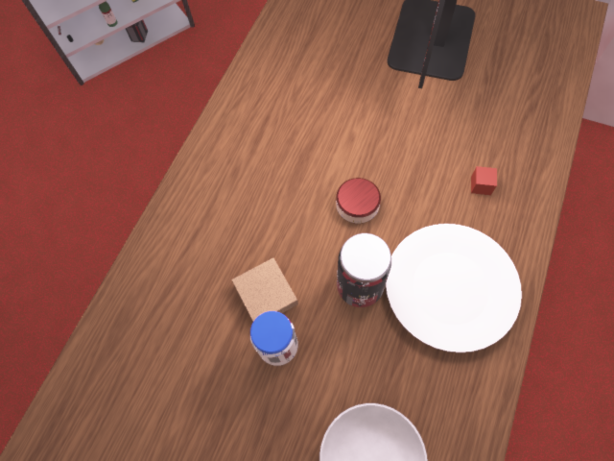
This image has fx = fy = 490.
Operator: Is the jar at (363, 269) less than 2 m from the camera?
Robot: Yep
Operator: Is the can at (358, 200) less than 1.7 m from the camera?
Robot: Yep
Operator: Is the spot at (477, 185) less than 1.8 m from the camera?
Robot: Yep
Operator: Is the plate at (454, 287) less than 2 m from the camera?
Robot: Yep
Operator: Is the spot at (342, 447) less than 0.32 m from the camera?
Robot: Nope
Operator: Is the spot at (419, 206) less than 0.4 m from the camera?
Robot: Nope
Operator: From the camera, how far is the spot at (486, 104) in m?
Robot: 1.053
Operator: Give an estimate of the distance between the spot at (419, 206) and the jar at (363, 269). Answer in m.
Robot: 0.267
